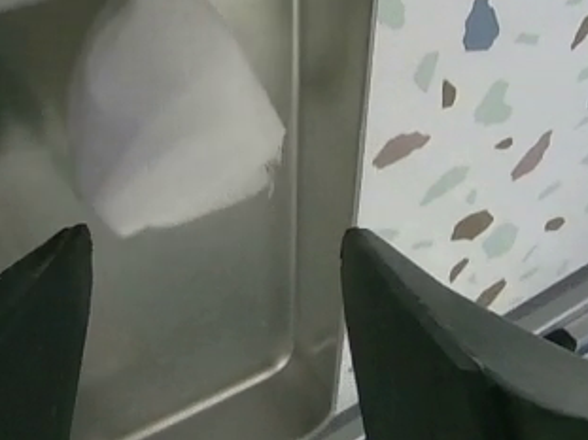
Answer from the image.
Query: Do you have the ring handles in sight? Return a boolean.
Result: false
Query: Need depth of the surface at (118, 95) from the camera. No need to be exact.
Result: about 6 inches
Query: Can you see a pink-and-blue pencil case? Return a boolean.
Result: false
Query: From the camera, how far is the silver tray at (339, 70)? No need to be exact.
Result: about 7 inches
